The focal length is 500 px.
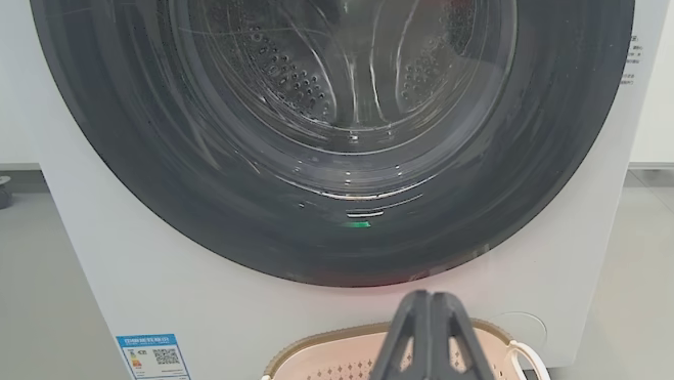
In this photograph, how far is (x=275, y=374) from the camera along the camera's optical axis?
511 millimetres

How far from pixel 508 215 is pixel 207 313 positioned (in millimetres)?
337

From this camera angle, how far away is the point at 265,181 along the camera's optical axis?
49.0 cm

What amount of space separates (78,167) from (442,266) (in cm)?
34.7

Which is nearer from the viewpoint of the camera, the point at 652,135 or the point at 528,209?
the point at 528,209

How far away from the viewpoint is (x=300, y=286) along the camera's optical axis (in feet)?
1.800

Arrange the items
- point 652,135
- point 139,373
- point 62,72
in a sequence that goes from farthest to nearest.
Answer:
1. point 652,135
2. point 139,373
3. point 62,72

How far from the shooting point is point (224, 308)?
0.565 meters

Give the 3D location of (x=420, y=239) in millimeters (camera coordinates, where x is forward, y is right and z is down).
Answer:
(476, 80, 48)

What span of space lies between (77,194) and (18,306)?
1.547ft

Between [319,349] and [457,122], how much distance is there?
0.925 ft

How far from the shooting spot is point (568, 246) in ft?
1.717

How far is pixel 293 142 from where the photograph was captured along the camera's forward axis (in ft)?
1.699

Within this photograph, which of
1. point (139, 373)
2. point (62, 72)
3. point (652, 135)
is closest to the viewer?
point (62, 72)

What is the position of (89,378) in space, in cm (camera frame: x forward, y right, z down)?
(71.1, -32.4, 25.1)

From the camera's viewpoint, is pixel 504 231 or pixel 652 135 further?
pixel 652 135

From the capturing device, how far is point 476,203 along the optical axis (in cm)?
45.8

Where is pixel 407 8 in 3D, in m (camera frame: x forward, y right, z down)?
(0.460, 0.064, -0.163)

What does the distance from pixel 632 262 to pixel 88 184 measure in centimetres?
86.0

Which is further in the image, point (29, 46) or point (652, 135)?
point (652, 135)

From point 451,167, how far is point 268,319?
0.871ft

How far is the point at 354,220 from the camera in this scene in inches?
18.98

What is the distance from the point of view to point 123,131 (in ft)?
1.484
